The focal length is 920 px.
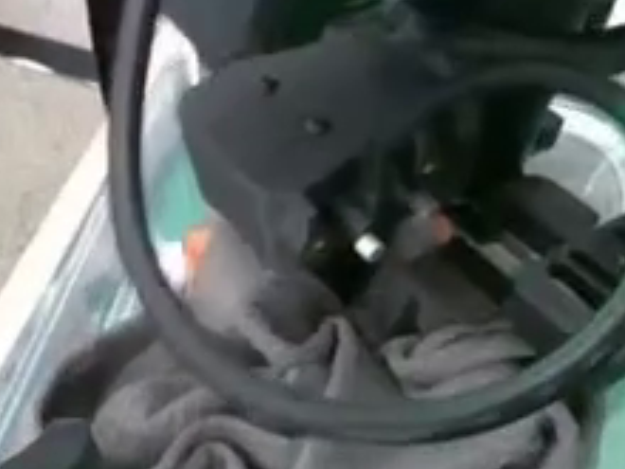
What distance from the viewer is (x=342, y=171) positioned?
0.595 ft

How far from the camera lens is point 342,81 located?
17.8 centimetres

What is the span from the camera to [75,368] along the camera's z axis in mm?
293

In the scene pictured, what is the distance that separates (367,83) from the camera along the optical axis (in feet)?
0.578

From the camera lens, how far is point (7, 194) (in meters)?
1.459

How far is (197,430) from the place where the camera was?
268 millimetres

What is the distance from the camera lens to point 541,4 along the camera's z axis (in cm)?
17.9

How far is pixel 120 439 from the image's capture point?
0.283m
